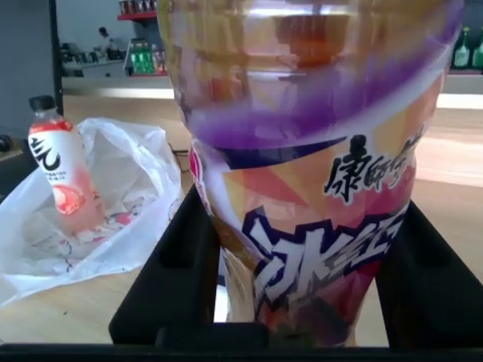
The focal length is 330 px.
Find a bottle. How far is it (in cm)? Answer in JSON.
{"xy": [55, 145], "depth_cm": 45.5}
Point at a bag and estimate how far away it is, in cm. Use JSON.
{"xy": [15, 257], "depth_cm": 44.2}
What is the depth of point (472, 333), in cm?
6.4
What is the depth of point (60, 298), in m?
0.40
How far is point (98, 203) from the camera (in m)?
0.52
